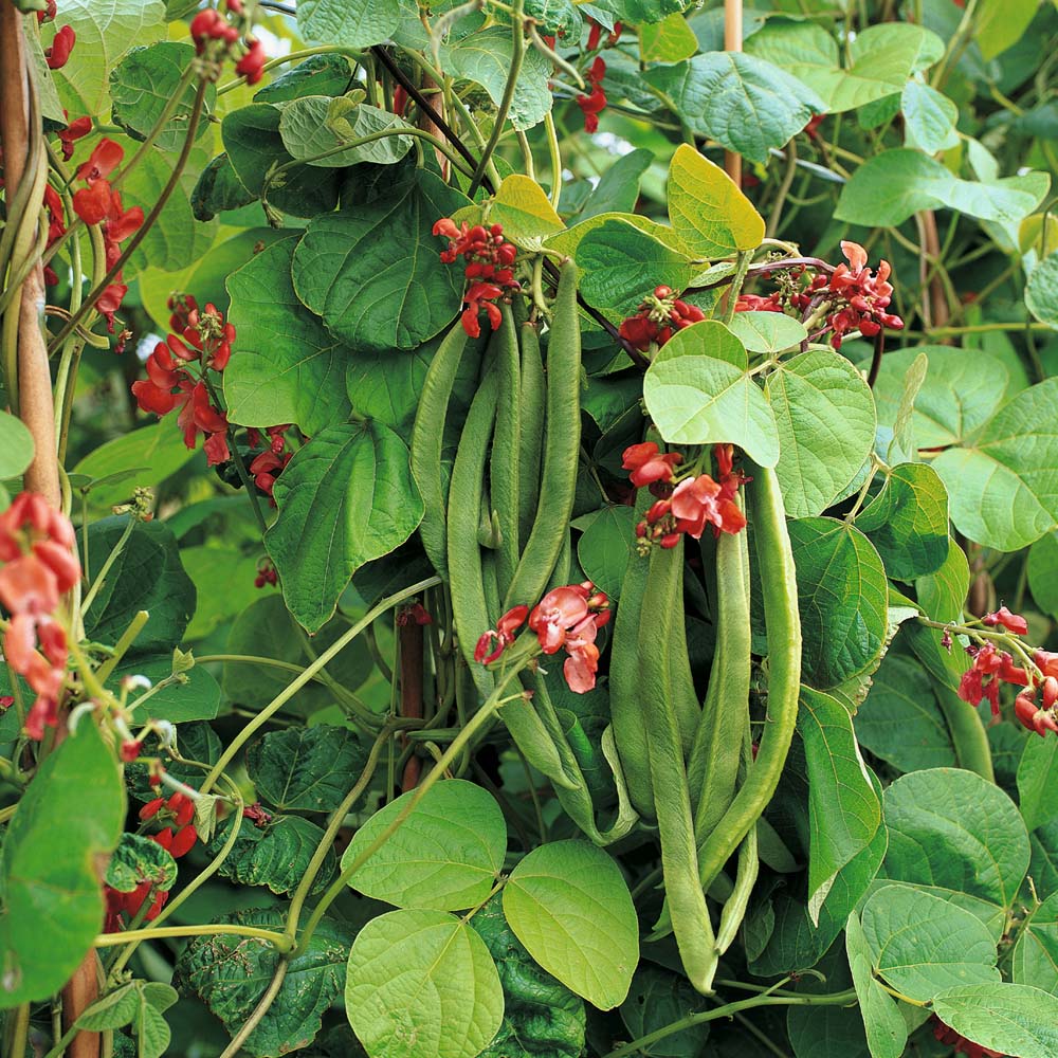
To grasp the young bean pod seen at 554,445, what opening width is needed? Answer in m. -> Around 0.017 m, I'd say.
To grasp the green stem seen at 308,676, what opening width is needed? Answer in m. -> Around 0.006 m, I'd say.
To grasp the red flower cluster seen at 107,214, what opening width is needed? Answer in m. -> Around 0.033 m, I'd say.
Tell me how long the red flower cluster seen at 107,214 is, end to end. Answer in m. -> I'd put the red flower cluster seen at 107,214 at 0.105 m.
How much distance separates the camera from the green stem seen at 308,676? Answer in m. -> Its depth is about 0.885 m.
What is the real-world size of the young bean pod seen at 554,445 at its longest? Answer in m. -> 0.183 m end to end.
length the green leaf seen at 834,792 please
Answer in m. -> I'd say 0.122 m.
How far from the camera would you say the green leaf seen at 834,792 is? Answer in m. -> Roughly 0.863 m.
